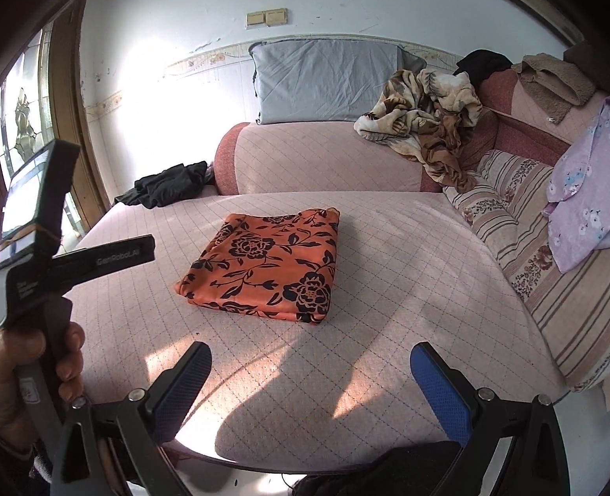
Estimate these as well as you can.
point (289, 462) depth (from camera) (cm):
18.5
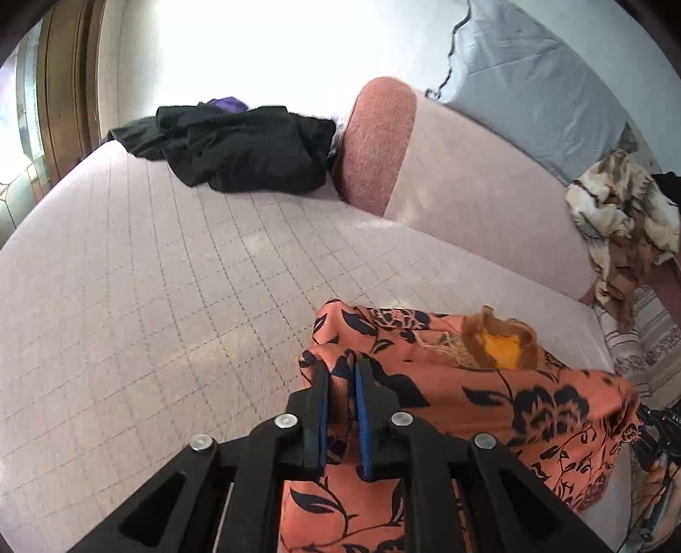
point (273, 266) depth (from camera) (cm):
29.7
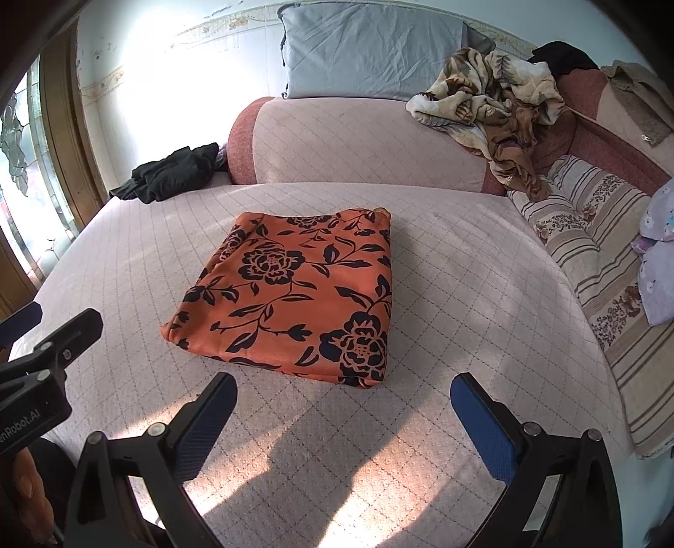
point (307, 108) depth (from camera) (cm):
53.6
